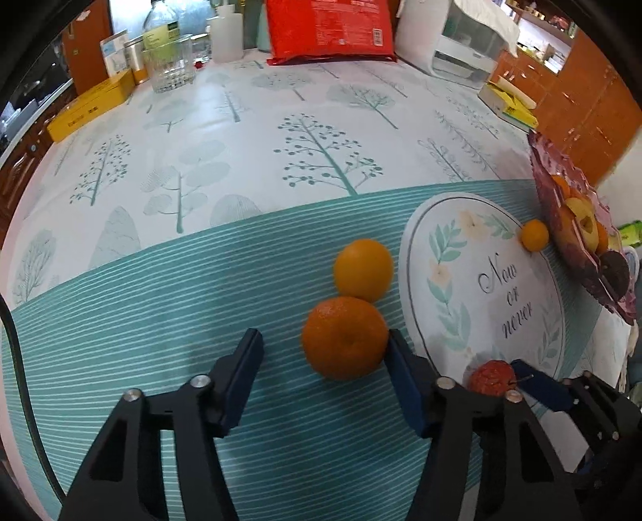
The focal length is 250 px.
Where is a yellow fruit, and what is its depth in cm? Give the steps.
Position in the image: (364, 266)
Opposite edges: (335, 262), (392, 276)
Apparent size = √((392 - 335)² + (276 - 262)²) = 59 px
Physical size ≈ 3.1 cm
Depth = focal length · physical size / apparent size = 250 · 3.1 / 59 = 13.1 cm
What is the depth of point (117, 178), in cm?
16.5
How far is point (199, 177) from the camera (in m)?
0.17
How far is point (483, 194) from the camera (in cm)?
20.4
